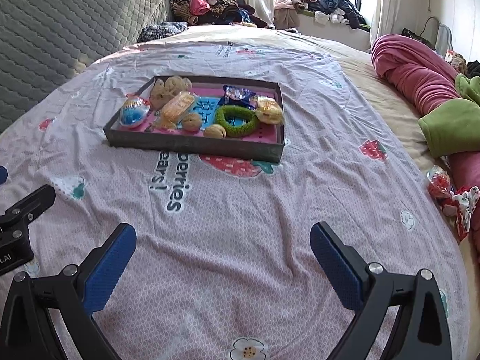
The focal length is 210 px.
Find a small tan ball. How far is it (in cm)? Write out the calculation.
Location: (215, 132)
Edge pixels: (204, 130), (225, 131)
Apparent size = √((225 - 204)² + (131 - 130)²) = 21 px
Actual size ≈ 3.3 cm
Depth = focal length × actual size / apparent size = 210 × 3.3 / 21 = 33.0 cm
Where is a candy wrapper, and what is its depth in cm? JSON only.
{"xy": [136, 108], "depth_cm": 33.6}
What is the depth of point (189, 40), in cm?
96.6
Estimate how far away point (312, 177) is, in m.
0.275
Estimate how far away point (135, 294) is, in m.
0.153
